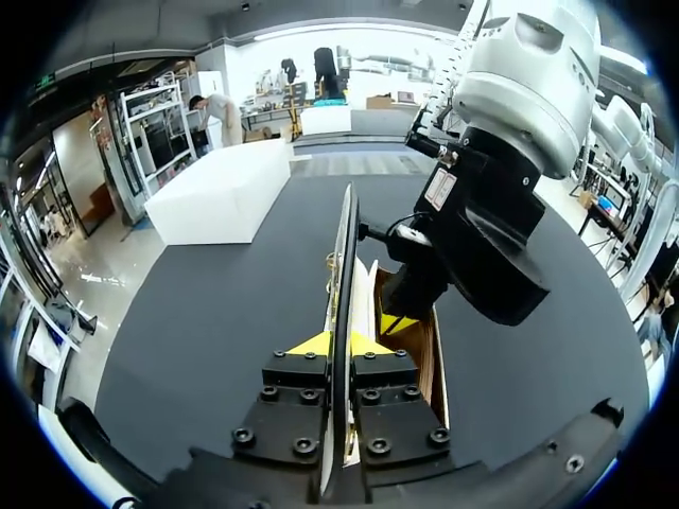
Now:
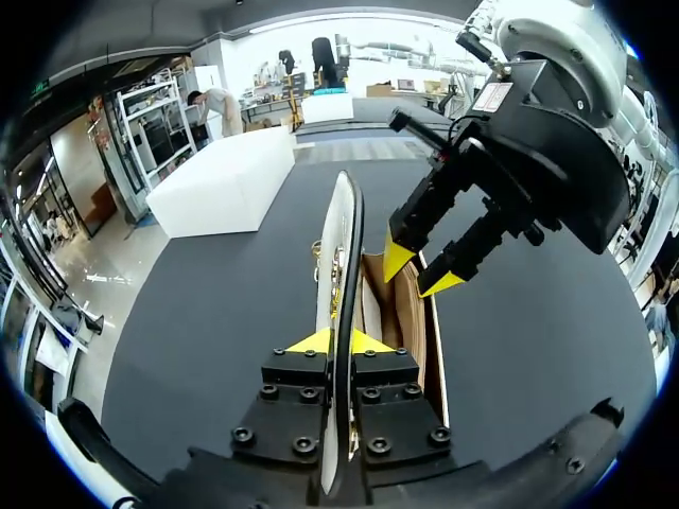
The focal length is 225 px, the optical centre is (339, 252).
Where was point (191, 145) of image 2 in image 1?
[191, 151]
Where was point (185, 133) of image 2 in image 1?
[185, 137]
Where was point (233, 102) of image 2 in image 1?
[234, 109]
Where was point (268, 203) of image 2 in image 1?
[264, 215]
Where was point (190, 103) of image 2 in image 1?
[191, 108]
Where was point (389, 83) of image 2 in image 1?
[389, 95]
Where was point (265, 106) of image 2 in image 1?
[266, 114]
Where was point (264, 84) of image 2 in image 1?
[266, 92]
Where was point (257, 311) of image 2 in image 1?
[249, 320]
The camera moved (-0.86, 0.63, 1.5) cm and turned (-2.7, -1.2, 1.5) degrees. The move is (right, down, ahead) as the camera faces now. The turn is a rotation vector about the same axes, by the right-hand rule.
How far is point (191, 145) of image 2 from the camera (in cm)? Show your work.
In image 1: (191, 151)
Lens distortion: too large to triangulate
Depth ≈ 267.6 cm
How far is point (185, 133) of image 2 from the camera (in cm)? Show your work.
In image 1: (185, 137)
Lens distortion: too large to triangulate
Depth ≈ 261.6 cm
